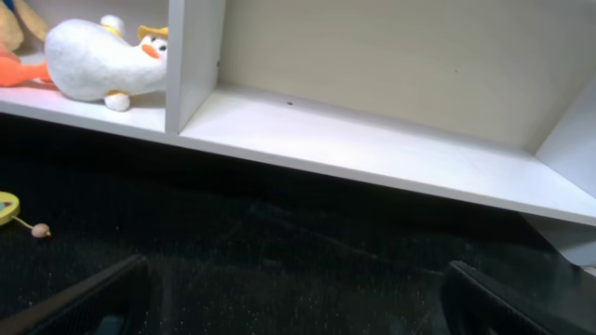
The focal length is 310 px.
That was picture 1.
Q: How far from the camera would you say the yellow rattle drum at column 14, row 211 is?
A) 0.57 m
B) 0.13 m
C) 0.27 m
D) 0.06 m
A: C)
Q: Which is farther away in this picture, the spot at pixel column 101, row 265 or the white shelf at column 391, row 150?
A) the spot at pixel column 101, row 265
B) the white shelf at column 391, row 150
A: B)
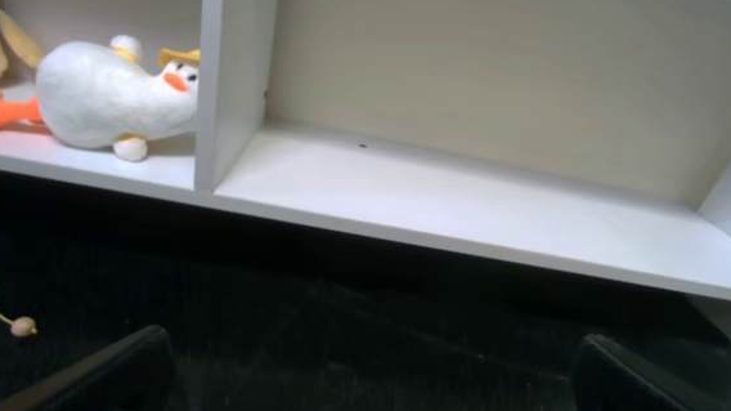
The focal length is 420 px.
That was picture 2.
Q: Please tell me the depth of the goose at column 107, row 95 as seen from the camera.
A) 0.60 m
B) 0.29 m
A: B)
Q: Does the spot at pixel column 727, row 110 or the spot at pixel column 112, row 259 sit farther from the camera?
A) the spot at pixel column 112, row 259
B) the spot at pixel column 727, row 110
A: B)
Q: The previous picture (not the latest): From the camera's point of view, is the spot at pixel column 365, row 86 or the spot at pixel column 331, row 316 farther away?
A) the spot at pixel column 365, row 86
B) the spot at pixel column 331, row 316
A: A)
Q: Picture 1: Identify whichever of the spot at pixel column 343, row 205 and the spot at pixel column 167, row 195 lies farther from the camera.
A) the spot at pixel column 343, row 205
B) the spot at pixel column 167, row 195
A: A)
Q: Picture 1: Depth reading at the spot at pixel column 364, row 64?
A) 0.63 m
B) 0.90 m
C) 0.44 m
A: C)
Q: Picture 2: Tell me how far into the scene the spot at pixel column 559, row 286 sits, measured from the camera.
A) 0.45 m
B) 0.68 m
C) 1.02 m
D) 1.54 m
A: A)
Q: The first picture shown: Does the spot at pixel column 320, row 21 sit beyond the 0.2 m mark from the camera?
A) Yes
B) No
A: A)
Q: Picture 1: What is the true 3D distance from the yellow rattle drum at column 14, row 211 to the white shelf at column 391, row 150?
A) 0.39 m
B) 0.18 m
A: A)
